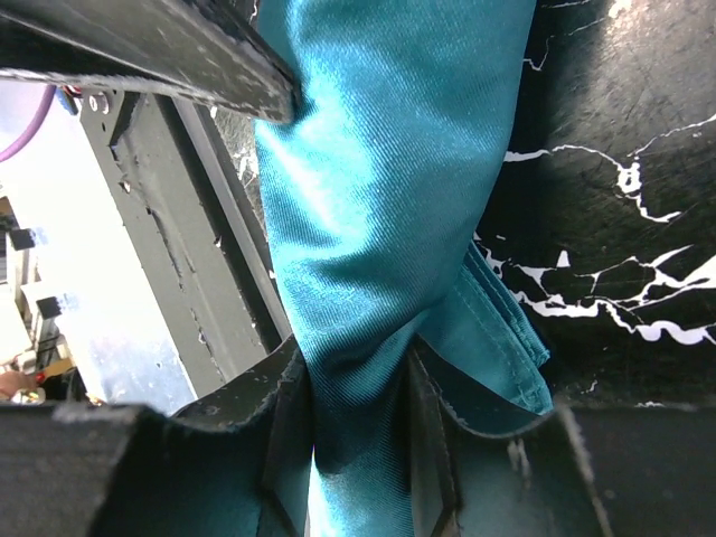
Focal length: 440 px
Distance of the point at (453, 34) from the lens? Give it in m. It's about 0.088 metres away.
How much distance lies between the point at (128, 73) and the point at (41, 298), point to point? Give it in m. I'd say 0.676 metres.
Less than 0.21 metres between the lens and the point at (128, 73)? yes
Please report the distance between the lens and the point at (20, 425). Give it in m. About 0.034 metres.
